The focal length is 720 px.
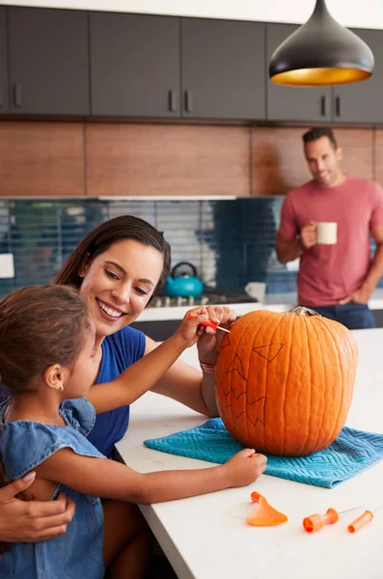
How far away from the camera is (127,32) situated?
3848mm

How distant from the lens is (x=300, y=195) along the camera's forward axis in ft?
12.7

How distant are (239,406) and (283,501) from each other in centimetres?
24

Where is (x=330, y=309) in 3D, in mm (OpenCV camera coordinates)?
(718, 102, 3744)

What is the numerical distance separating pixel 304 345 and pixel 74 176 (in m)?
2.87

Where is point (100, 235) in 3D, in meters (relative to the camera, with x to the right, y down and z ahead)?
(-0.20, -0.12, 1.58)

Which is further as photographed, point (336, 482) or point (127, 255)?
point (127, 255)

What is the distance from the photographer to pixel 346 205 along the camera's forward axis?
12.4ft

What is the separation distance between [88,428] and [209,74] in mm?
3014

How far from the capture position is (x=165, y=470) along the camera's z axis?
1.23m

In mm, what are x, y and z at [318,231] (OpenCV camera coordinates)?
(633, -290, 3602)

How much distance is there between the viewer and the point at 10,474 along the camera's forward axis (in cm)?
115

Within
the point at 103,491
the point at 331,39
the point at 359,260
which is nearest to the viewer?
the point at 103,491

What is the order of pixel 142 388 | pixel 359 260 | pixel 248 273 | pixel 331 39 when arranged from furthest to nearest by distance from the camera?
1. pixel 248 273
2. pixel 359 260
3. pixel 331 39
4. pixel 142 388

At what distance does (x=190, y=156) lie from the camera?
4141 millimetres

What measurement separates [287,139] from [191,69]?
0.73 m

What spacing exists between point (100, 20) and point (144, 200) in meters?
1.05

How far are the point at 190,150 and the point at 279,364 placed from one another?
3016 mm

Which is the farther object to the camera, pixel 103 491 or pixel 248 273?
pixel 248 273

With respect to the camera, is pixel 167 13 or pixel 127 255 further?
pixel 167 13

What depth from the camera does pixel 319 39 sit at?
2146mm

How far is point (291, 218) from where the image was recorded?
12.7 feet

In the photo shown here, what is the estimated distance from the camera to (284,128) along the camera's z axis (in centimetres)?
429
